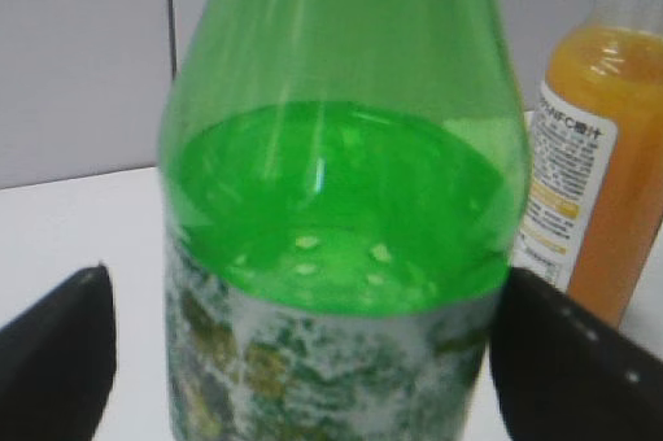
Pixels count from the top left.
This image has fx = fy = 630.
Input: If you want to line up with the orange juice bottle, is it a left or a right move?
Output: right
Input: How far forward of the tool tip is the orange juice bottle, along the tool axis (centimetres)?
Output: 8.2
